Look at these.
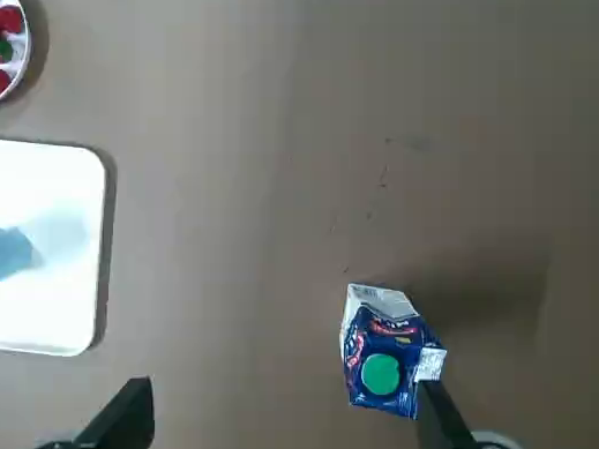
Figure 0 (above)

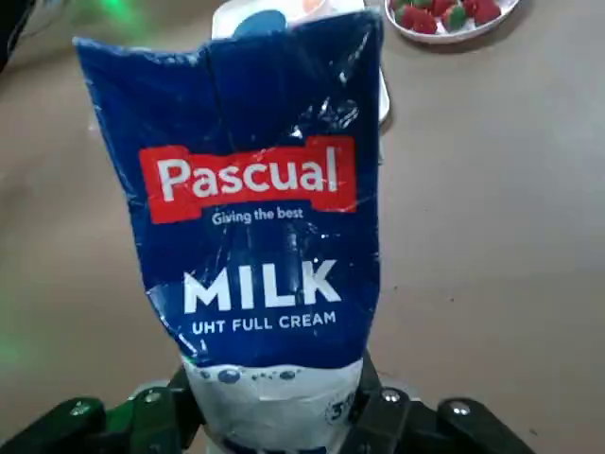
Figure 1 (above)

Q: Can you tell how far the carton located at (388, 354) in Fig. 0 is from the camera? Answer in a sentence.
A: The distance between the lens and the carton located at (388, 354) in Fig. 0 is 14.9 in.
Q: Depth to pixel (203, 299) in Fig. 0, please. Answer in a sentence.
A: The camera is separated from pixel (203, 299) in Fig. 0 by 22.5 in.
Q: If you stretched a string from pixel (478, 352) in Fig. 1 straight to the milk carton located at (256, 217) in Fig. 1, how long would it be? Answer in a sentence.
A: From pixel (478, 352) in Fig. 1 to the milk carton located at (256, 217) in Fig. 1 it is 12.6 in.
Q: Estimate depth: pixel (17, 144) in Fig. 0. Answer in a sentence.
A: Seen from the camera, pixel (17, 144) in Fig. 0 lies at a depth of 22.0 in.
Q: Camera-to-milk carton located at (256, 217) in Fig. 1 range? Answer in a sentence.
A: Seen from the camera, the milk carton located at (256, 217) in Fig. 1 lies at a depth of 3.5 in.
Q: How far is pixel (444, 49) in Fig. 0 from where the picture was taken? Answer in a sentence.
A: From the lens, pixel (444, 49) in Fig. 0 is about 21.5 in away.
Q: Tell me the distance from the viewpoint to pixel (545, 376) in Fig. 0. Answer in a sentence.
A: Pixel (545, 376) in Fig. 0 has a depth from the camera of 21.9 in.
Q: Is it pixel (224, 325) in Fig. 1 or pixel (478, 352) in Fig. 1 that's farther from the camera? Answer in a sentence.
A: Between pixel (224, 325) in Fig. 1 and pixel (478, 352) in Fig. 1, the greater distance from the camera belongs to pixel (478, 352) in Fig. 1.
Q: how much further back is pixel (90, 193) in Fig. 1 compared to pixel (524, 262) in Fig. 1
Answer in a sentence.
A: Subtracting the depth of pixel (524, 262) in Fig. 1 from that of pixel (90, 193) in Fig. 1 gives 9.0 in.
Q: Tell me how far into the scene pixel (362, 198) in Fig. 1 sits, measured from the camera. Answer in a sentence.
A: The image puts pixel (362, 198) in Fig. 1 at a depth of 3.4 in.
